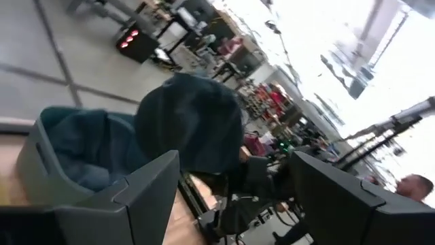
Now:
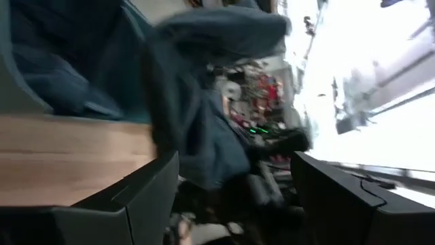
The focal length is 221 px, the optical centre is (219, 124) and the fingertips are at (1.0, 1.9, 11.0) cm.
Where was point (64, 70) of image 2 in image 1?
[92, 170]
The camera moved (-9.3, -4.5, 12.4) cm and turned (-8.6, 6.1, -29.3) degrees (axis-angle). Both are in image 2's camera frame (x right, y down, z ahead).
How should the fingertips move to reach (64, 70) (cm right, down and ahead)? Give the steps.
Same point in image 1: (92, 170)
Lens distortion: small
Corrected for the turn = (92, 170) rotated by (8.6, -6.1, 29.3) degrees = (61, 61)
Shift in y = 61 - 70 = -9 px, too small to triangulate
Depth by eye ≈ 26.3 cm
Right of the camera ≈ -18.6 cm
Down from the camera ≈ -6.5 cm
Offset = (right, down, depth) - fingertips = (-18.6, -6.5, 26.3) - (1.0, 1.9, 11.0) = (-19.6, -8.4, 15.3) cm
Is that point where the fingertips would close? no
